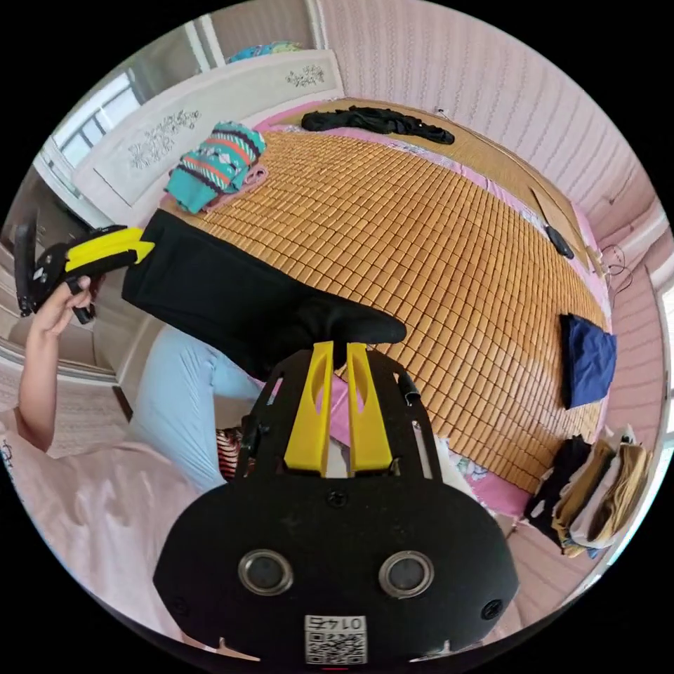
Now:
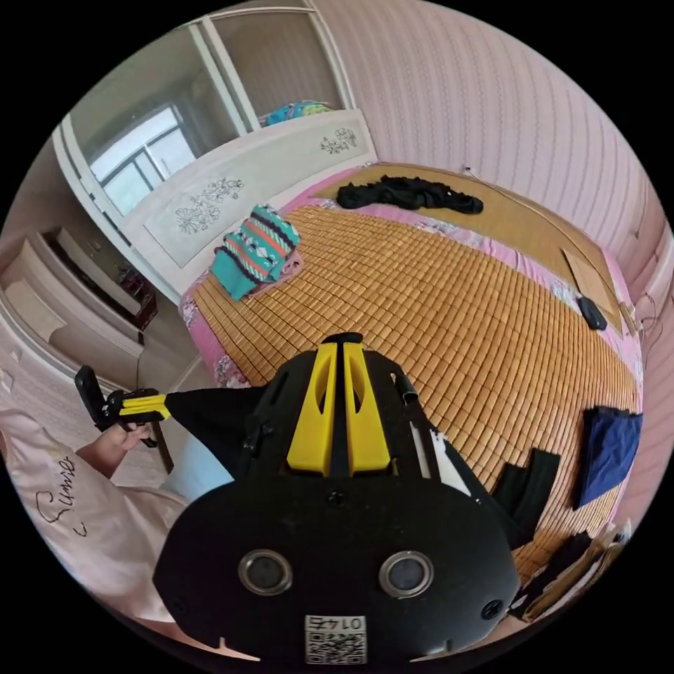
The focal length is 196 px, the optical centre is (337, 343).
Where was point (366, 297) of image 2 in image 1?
[338, 196]
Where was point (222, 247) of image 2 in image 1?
[178, 166]
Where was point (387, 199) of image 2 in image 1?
[357, 123]
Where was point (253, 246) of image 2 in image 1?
[215, 154]
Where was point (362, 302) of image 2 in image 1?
[335, 200]
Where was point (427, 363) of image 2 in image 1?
[407, 251]
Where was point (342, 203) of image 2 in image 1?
[307, 126]
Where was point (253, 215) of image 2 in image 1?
[214, 132]
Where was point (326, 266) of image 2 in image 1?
[293, 174]
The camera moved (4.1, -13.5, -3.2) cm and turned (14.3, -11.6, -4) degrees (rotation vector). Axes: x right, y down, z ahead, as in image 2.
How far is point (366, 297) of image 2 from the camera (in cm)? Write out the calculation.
Match in image 1: (338, 196)
Lens distortion: too large to triangulate
Estimated depth ~ 53.1 cm
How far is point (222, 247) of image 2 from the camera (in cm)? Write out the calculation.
Match in image 1: (178, 166)
Lens distortion: too large to triangulate
Estimated depth ~ 57.9 cm
